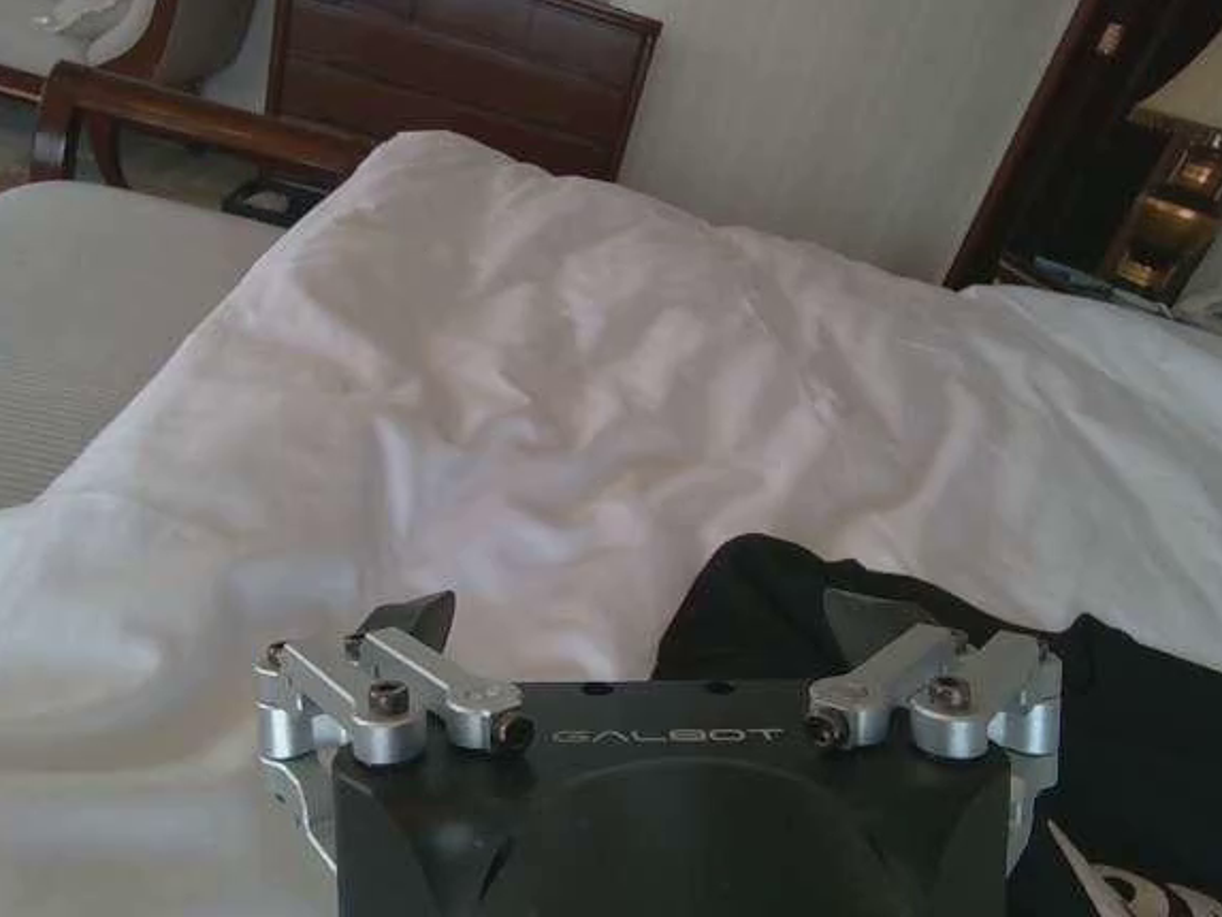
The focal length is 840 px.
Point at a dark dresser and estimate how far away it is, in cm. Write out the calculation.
Location: (406, 33)
Edge pixels: (278, 8), (639, 97)
Span in the image = √((639 - 278)² + (97 - 8)²) = 372 px
Real span ≈ 111.7 cm
Distance from the camera = focal length × real span / span in the image = 840 × 111.7 / 372 = 252.2 cm
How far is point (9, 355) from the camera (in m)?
0.78
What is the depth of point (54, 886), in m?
0.21
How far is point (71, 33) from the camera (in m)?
2.30
